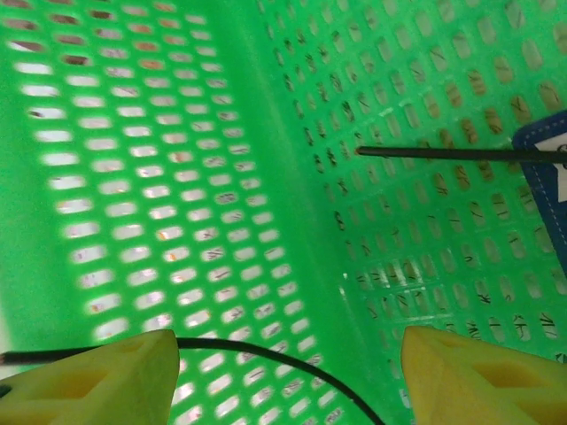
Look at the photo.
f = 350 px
If this photo were mirrored left to right, would the part of the green basket @ (188, 192) end up on the right half? -> yes
On which side of the blue label @ (546, 135), right or left as the camera sees it, should a brace go so it doesn't tip when the gripper pushes it sideways? -> right
Were the photo reflected across its vertical midline, where would the blue label @ (546, 135) end up, right or left? -> left
